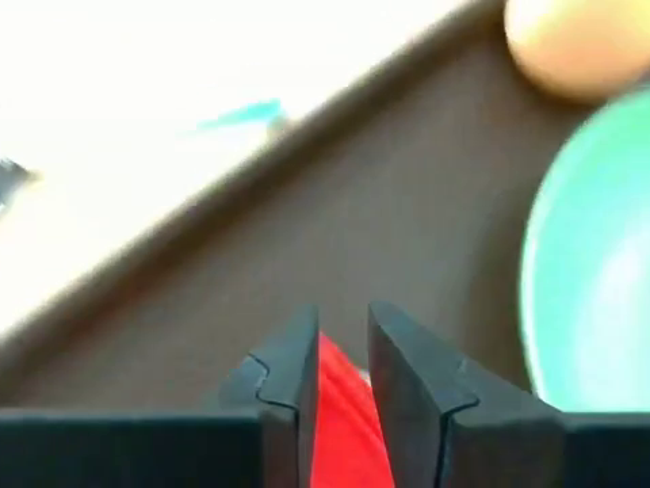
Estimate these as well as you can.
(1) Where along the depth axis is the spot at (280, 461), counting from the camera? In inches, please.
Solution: 1.6in.
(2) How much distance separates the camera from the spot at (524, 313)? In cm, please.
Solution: 19.7cm.
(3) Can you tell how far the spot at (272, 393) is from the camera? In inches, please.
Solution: 2.4in.
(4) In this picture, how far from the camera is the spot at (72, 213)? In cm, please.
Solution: 21.8cm.
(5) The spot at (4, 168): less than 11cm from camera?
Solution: No.
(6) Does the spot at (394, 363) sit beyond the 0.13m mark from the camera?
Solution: No.
